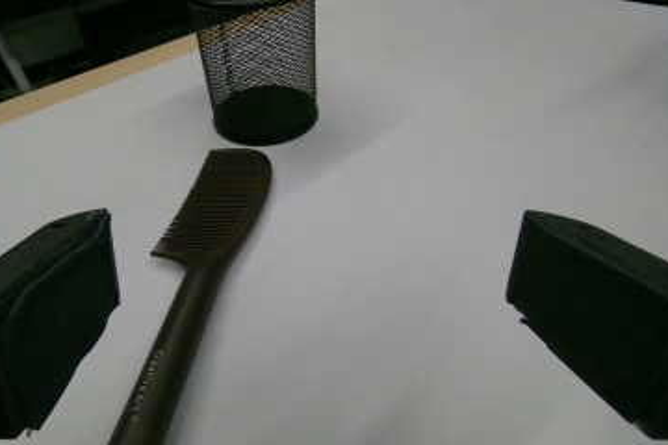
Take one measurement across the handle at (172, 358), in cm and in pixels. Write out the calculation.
Physical size ≈ 1.7 cm
Opposite edges: (150, 348), (189, 366)
Apparent size = √((189 - 150)² + (366 - 348)²) = 43 px
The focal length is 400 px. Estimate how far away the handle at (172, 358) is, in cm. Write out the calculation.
Depth = focal length × physical size / apparent size = 400 × 1.7 / 43 = 15.8 cm
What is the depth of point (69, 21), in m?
1.434
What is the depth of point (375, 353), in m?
0.177
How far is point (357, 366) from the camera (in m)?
0.174
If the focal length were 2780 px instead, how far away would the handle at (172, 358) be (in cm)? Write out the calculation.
Depth = focal length × physical size / apparent size = 2780 × 1.7 / 43 = 109.9 cm
